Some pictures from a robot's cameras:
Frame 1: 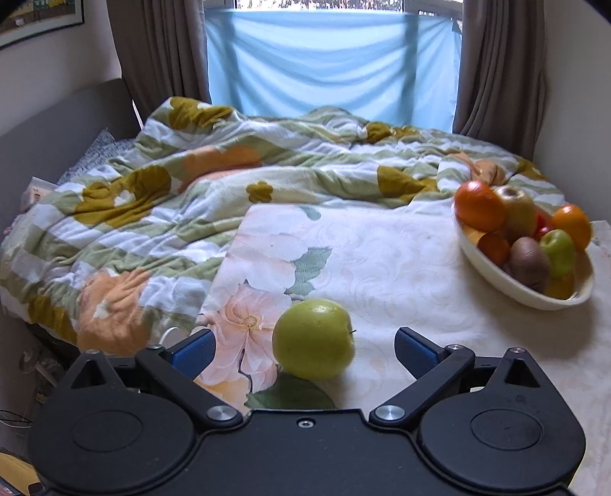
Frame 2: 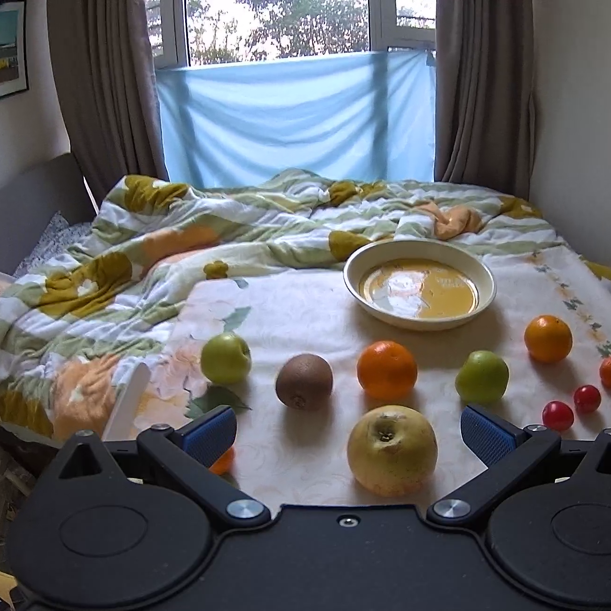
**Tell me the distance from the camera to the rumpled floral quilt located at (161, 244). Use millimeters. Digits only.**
890

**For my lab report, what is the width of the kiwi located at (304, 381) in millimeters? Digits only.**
53

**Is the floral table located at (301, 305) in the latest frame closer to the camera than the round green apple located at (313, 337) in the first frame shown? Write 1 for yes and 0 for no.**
0

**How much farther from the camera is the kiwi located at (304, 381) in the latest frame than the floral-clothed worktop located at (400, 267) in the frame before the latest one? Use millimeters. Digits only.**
47

